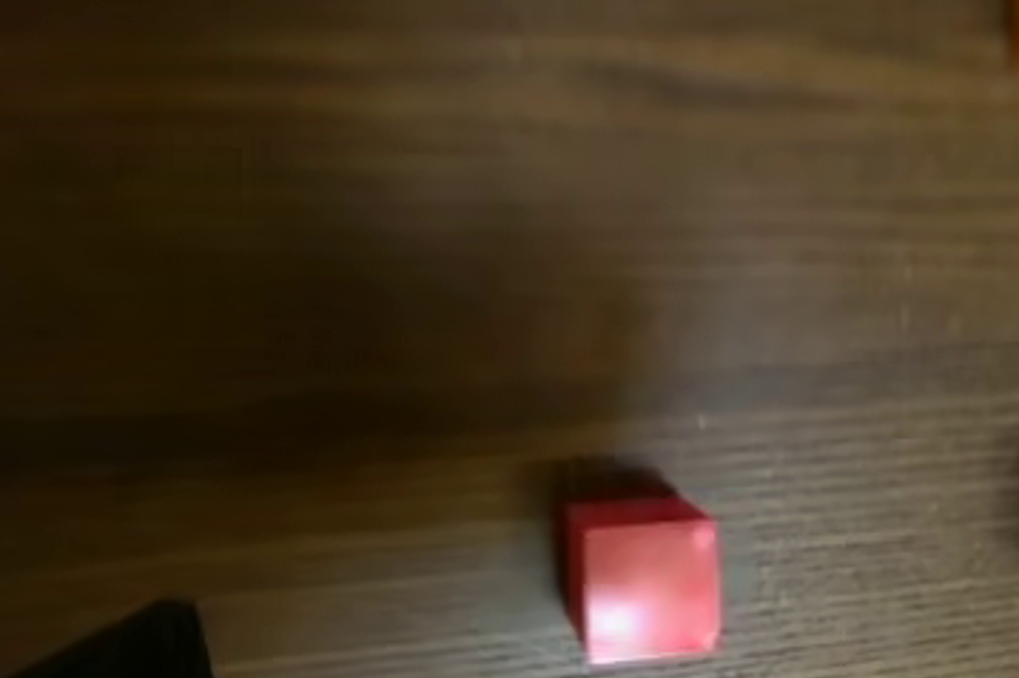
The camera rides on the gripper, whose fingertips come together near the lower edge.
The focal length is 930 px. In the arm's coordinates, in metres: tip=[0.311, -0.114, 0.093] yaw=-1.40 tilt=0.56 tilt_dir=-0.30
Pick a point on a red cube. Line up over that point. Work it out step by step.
Red cube: at (644, 593)
Where the gripper would land: (539, 504)
Gap right in the image ≈ 0.017 m
Gap up in the image ≈ -0.012 m
Image right, in the arm's axes = (cos(yaw), sin(yaw)) = (cos(-1.40), sin(-1.40)) = (0.170, -0.985)
Image up, in the arm's axes = (-sin(yaw), cos(yaw)) = (0.985, 0.170)
Move = gap right · image right + gap up · image up = 0.017 · (0.170, -0.985) + (-0.012) · (0.985, 0.170) = (-0.009, -0.019) m
Goal = tip + move = (0.311, -0.114) + (-0.009, -0.019) = (0.302, -0.133) m
Length of the move = √((-0.009)² + (-0.019)²) = 0.021 m
Already lined up (within 0.02 m)? 0.021 ≥ 0.02, so no
